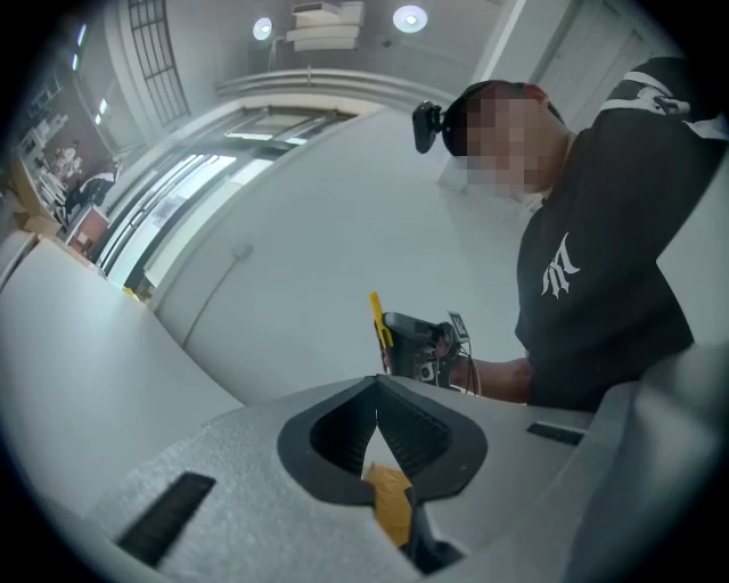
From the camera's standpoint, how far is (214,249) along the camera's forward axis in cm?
68.8

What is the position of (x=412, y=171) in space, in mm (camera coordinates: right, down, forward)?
(349, -915, 1153)

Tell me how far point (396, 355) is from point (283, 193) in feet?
3.502

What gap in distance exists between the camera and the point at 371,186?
100.0 cm

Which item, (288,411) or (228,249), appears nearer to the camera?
(288,411)

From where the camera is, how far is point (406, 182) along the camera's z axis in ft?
3.515

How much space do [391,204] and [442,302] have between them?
63.4 cm

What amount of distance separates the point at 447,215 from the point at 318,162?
3.183ft

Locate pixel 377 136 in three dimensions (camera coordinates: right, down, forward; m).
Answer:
(0.097, -1.503, 1.349)

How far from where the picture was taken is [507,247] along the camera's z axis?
100.3 centimetres

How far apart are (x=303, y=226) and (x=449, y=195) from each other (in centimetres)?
103.7

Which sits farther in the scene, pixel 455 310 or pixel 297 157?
pixel 297 157

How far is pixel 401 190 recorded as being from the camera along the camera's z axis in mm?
1024

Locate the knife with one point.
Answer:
[375,318]

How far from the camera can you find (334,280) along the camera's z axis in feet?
2.365

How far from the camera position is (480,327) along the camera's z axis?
0.738 meters

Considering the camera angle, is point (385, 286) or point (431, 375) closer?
point (431, 375)

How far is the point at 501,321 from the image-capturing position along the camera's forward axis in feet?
2.523
